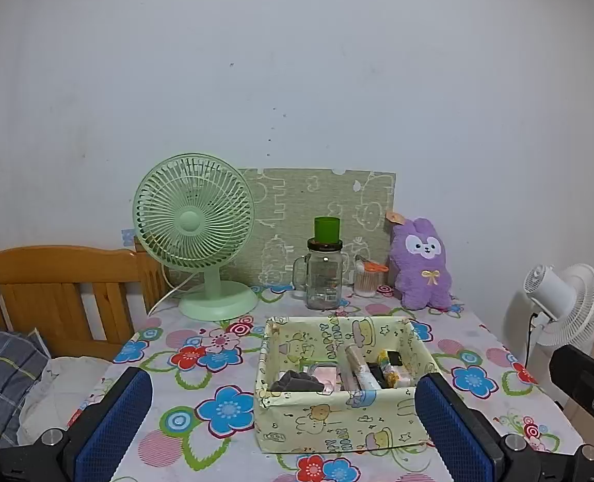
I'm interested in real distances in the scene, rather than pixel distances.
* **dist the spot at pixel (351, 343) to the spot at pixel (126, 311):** 645 mm
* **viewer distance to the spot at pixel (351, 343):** 413 mm
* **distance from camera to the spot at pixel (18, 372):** 559 mm
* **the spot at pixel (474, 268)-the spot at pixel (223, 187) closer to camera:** the spot at pixel (223, 187)
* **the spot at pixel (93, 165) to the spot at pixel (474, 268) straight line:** 1060 mm
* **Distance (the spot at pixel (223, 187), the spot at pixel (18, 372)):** 770 mm
